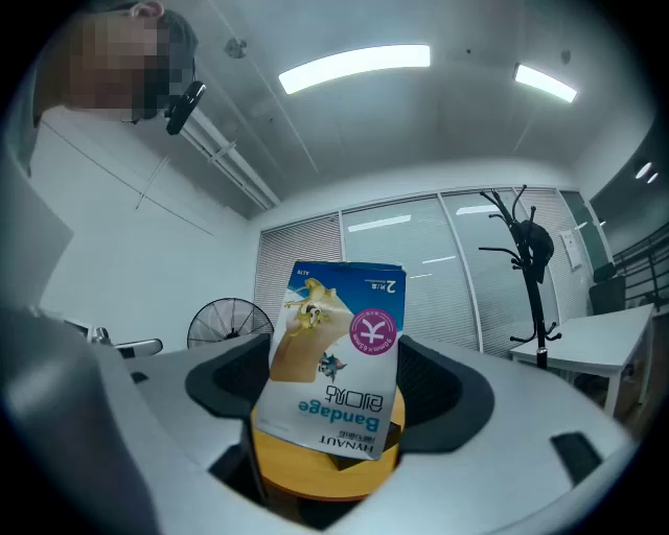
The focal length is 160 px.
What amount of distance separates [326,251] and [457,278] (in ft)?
4.05

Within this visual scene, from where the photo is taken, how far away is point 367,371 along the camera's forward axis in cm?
7.6

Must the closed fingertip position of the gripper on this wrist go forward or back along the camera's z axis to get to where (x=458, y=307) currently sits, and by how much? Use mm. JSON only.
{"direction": "forward", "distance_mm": 957}

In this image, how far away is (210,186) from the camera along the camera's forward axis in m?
1.56

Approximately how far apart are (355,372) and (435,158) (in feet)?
7.76

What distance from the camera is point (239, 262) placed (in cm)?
181.8

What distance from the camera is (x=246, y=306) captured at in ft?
4.21

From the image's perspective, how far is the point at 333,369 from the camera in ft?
0.26

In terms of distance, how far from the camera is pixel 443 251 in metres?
1.23

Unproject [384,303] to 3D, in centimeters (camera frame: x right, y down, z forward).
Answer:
(3.2, 2.5, 9.3)

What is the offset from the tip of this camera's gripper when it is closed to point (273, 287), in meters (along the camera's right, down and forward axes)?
(-0.648, 0.224, 1.546)

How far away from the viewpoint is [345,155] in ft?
6.52

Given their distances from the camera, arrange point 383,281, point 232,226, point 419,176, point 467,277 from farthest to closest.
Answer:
point 232,226 → point 419,176 → point 467,277 → point 383,281

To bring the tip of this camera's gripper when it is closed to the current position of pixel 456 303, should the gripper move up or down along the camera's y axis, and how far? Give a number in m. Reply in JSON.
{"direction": "down", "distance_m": 0.283}

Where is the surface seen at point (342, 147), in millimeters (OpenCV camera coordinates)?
(133, -1655, 1976)

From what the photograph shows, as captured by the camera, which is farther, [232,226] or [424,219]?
[232,226]

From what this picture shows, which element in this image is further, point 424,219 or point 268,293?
point 268,293

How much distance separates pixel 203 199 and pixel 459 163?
3083 millimetres

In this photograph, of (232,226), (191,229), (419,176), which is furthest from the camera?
(232,226)

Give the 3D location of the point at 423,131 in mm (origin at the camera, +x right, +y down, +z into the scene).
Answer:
(1232, -1788, 1591)

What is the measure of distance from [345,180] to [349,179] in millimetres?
53

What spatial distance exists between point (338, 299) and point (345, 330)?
0.065ft

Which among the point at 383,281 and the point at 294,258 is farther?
the point at 294,258

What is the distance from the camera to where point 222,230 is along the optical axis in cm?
164.8

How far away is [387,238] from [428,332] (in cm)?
89.4

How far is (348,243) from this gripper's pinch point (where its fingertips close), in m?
1.46

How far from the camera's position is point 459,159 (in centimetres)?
144.3
